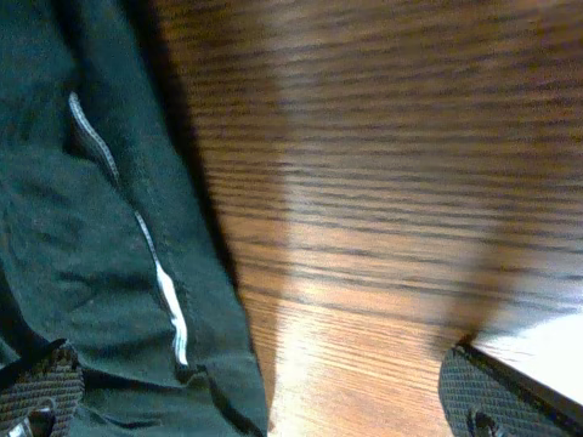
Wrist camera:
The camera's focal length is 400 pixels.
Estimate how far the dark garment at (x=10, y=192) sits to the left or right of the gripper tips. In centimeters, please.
left 8.5cm
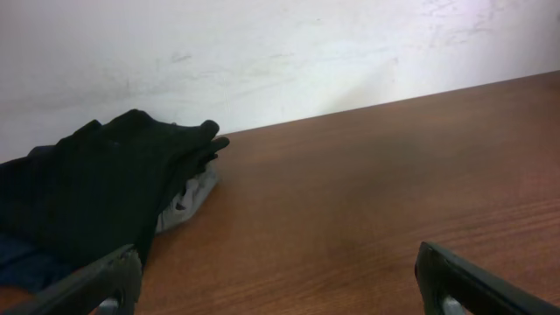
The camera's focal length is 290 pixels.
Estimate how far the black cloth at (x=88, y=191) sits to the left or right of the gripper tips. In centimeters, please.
left 22.7cm
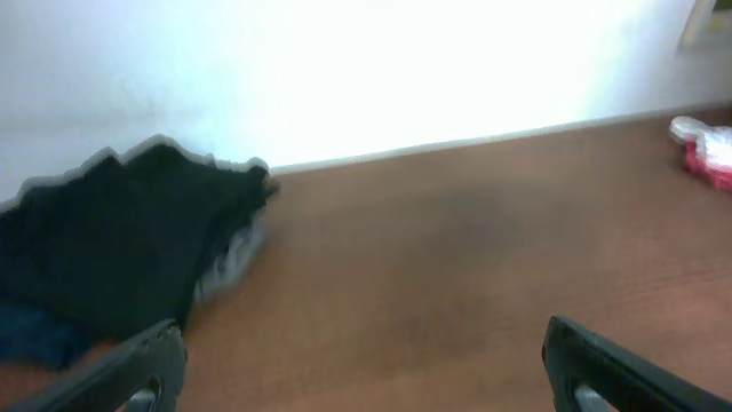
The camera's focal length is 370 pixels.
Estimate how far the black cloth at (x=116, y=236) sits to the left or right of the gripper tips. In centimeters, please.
left 25.7cm
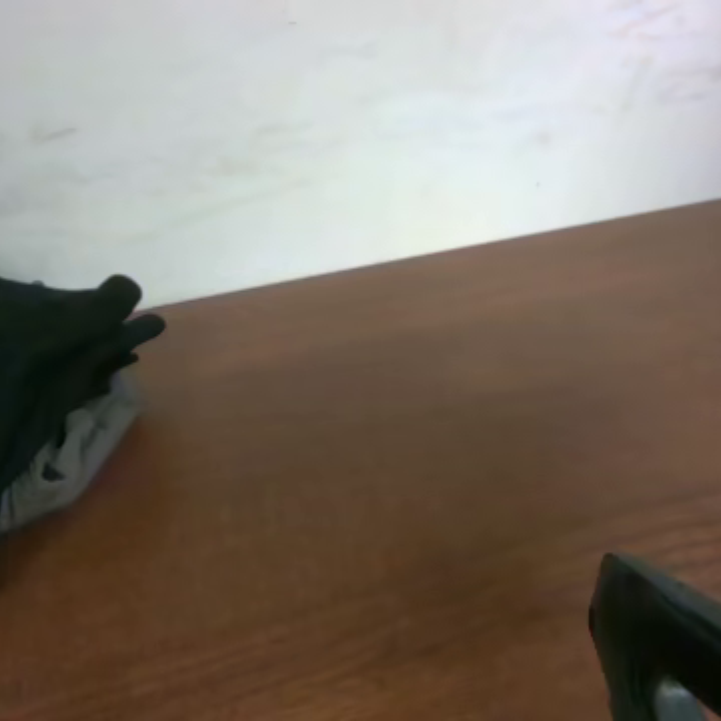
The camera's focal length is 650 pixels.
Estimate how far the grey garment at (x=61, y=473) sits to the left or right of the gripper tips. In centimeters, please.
left 12.5cm
